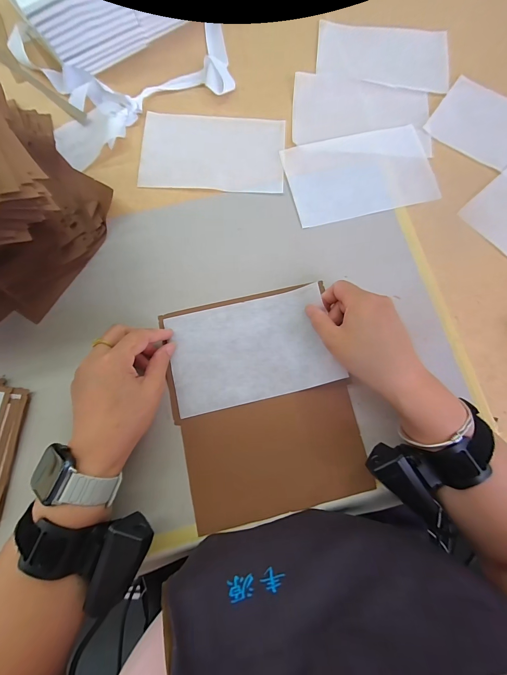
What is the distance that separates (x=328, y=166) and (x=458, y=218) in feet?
0.552

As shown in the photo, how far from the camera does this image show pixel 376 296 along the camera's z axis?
286 millimetres

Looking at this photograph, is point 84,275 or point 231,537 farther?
point 84,275

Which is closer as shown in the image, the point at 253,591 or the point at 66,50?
the point at 253,591

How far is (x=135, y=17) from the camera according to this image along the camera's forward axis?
15.08 inches

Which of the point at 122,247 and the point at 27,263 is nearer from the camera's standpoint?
the point at 27,263

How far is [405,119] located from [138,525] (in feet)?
1.817

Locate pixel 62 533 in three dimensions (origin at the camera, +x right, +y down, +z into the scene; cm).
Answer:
(-14.8, 15.2, 23.5)

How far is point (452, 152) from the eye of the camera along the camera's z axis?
38.3 cm

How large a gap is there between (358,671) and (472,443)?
7.19 inches

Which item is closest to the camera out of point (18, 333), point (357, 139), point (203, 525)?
point (203, 525)

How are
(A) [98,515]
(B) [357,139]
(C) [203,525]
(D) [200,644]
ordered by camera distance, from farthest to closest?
1. (B) [357,139]
2. (C) [203,525]
3. (A) [98,515]
4. (D) [200,644]

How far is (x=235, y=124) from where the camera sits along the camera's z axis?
0.398m

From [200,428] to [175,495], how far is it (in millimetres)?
67

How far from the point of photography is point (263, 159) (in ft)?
1.267

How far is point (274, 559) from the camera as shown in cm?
22.2

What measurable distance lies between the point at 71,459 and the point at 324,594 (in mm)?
211

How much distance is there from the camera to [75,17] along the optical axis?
0.354m

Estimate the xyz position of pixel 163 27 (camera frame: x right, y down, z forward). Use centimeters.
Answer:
(-11.8, -40.9, 40.1)

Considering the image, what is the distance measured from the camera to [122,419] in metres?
0.257

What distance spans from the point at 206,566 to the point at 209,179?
0.406 meters

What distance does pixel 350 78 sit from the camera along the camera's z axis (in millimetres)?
416

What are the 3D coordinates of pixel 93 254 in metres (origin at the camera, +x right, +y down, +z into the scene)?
(-0.187, -0.097, 0.357)
